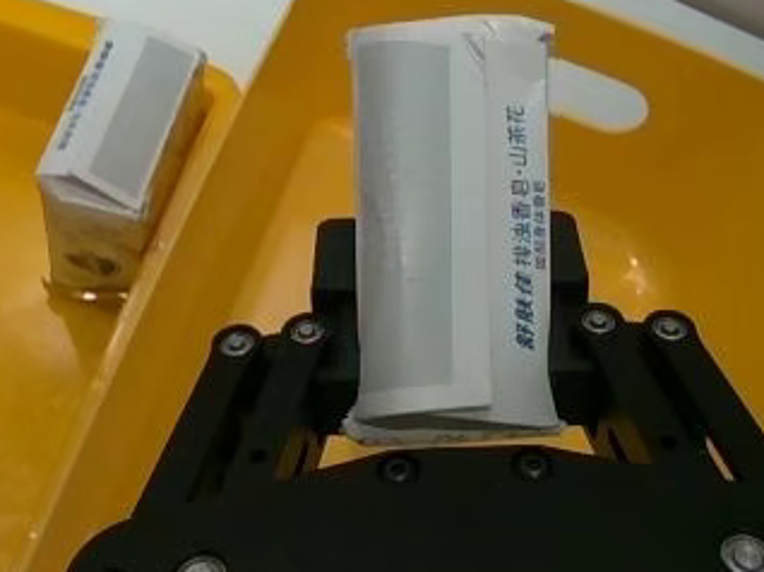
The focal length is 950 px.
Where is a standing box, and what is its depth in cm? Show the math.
Location: (118, 143)
Edges: (51, 137), (171, 187)
Size in pixels = sqrt((171 - 51)^2 + (187 - 137)^2) = 130 px
Real size ≈ 3.8 cm
Depth = focal length * real size / size in pixels = 950 * 3.8 / 130 = 27.8 cm
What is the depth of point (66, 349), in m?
0.346
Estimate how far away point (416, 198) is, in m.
0.155
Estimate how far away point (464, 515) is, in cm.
11.6
